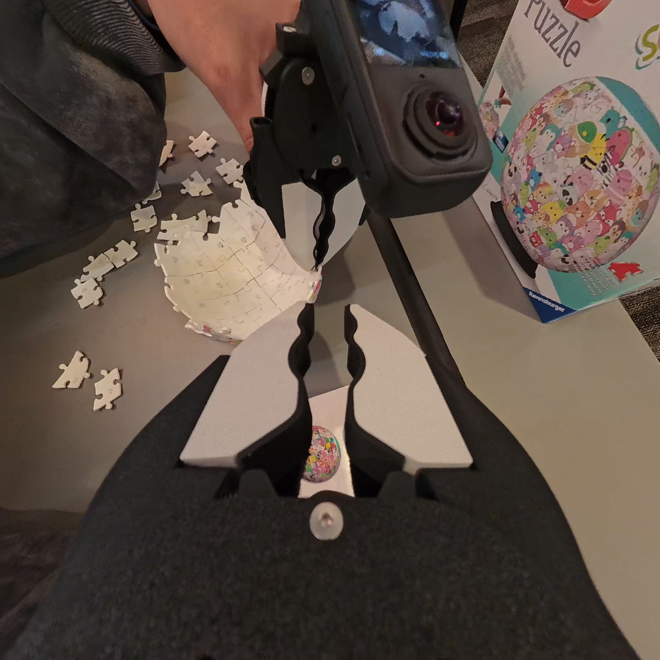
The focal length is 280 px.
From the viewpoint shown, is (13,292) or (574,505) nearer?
(574,505)

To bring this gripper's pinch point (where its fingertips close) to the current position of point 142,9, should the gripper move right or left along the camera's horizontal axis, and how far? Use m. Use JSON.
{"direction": "left", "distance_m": 0.104}

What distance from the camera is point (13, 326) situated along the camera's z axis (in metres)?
0.300

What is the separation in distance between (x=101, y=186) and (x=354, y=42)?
313mm

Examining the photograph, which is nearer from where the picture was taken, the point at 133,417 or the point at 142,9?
the point at 142,9

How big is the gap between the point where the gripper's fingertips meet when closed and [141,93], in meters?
0.228

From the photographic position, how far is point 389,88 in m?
0.084

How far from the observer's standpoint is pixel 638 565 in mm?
203

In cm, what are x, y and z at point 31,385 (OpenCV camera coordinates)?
(-30.3, 5.6, 28.1)

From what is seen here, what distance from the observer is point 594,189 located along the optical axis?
0.171 m

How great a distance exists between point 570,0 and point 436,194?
17.5cm

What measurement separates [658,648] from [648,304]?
3.713 ft

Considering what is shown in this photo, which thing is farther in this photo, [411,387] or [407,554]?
[411,387]

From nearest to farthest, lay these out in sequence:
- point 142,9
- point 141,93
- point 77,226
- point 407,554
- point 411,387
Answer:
1. point 407,554
2. point 411,387
3. point 142,9
4. point 141,93
5. point 77,226

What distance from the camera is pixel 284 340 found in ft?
0.328

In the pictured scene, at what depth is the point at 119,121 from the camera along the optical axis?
215 mm

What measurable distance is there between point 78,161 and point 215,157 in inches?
5.25

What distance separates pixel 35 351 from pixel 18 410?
5.9cm

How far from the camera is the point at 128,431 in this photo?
26.2 cm

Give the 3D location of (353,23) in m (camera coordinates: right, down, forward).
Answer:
(0.007, -0.092, 0.083)

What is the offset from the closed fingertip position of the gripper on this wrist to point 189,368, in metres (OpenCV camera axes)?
(-0.137, 0.048, 0.128)

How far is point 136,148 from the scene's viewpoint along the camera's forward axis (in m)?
0.241

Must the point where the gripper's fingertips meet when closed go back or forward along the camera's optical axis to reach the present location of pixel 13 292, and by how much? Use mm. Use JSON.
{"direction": "forward", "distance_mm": 168}

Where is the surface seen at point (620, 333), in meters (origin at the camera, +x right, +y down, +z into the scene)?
(0.254, 0.003, 0.242)

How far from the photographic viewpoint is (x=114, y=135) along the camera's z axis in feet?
0.729

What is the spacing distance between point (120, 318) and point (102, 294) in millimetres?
37

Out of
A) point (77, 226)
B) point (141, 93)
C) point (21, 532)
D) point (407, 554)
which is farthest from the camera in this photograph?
point (77, 226)
